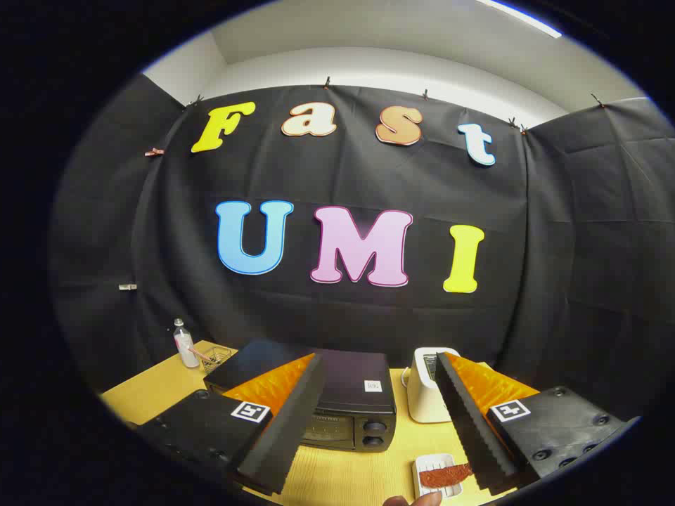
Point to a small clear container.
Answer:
[215, 357]

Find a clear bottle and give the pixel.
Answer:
[185,345]

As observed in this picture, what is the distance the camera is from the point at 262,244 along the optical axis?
82.8 centimetres

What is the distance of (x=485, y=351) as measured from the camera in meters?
0.781

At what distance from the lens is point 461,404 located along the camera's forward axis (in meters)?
0.068

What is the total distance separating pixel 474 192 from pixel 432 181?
198 mm

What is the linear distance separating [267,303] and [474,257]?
2.723 ft

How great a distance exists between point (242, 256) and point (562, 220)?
1347 millimetres

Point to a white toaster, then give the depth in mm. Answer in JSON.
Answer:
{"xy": [424, 393], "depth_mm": 357}

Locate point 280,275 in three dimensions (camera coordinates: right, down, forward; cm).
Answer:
(-20.9, 9.0, 82.2)

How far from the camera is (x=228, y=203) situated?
837 millimetres

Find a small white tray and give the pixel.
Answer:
[431, 465]

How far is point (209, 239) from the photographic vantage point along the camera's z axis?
2.734 feet

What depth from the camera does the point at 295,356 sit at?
427 mm

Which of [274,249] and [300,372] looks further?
[274,249]

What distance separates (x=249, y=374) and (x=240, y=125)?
1093mm

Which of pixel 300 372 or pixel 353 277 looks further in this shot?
pixel 353 277

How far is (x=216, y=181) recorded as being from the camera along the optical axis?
839mm

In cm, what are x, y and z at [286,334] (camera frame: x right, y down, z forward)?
(-20.4, 34.9, 81.1)

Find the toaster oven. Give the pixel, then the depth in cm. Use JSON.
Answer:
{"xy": [344, 400], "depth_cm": 28.6}

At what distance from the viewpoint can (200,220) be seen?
835 millimetres
